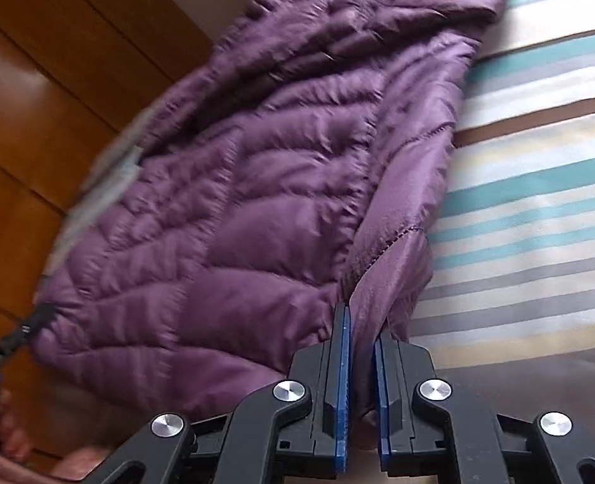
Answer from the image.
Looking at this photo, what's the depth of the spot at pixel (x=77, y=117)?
1195 mm from the camera.
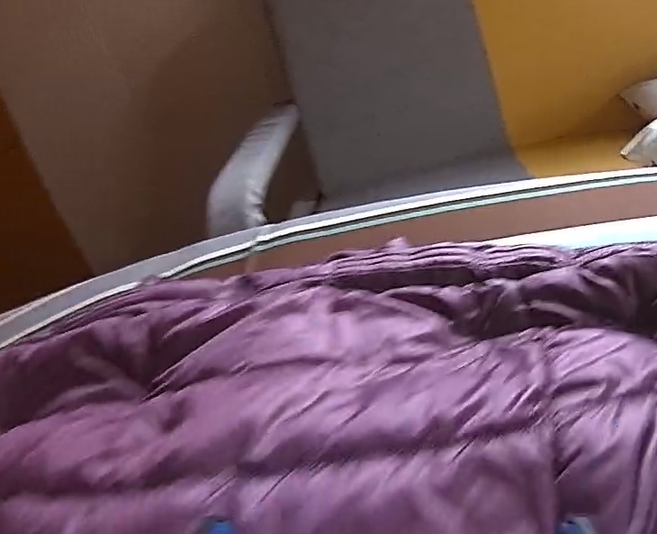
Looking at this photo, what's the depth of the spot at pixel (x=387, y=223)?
390 mm from the camera.
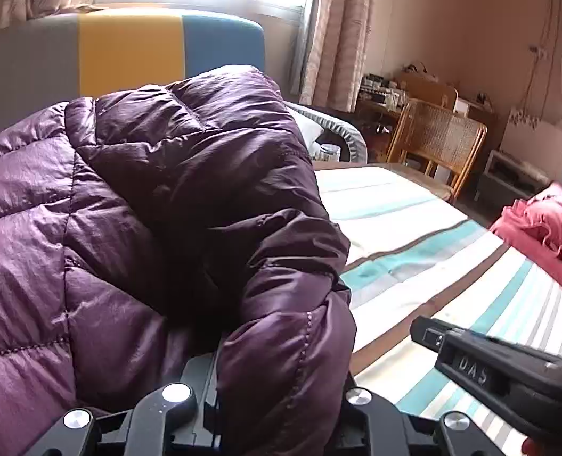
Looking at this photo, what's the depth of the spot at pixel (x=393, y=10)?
1737 mm from the camera.
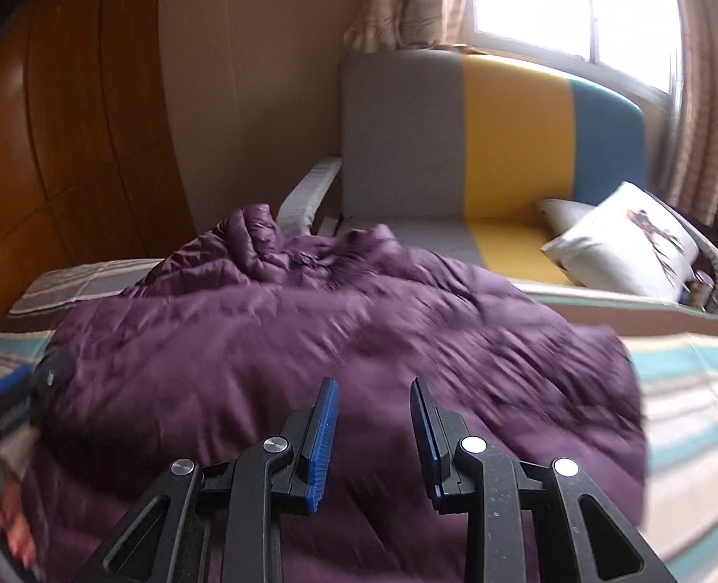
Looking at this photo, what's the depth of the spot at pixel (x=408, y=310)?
219 mm from the camera.
